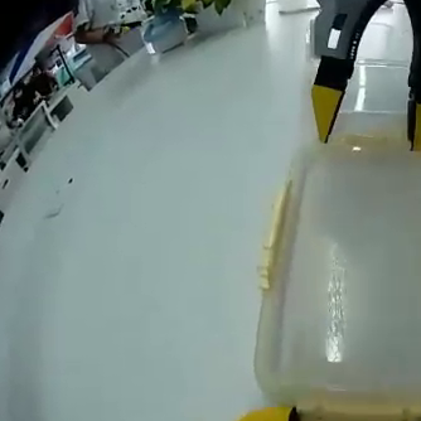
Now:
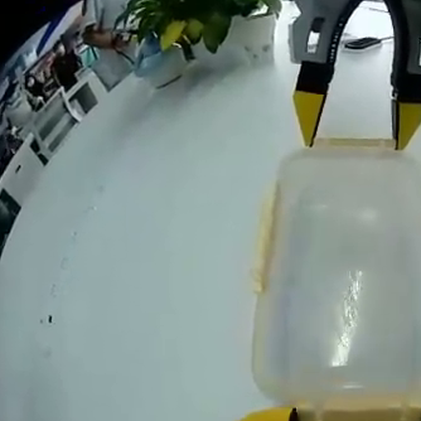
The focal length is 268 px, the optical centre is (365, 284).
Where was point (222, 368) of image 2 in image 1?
[261, 118]
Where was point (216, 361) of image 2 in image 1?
[255, 116]
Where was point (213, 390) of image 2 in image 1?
[251, 130]
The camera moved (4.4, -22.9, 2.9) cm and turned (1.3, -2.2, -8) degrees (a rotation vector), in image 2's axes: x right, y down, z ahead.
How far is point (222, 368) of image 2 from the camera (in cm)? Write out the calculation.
Match in image 1: (261, 118)
Lens distortion: too large to triangulate
Depth by eye ≈ 18.1 cm
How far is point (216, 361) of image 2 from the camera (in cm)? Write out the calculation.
Match in image 1: (255, 116)
Lens distortion: too large to triangulate
Depth by eye ≈ 18.2 cm
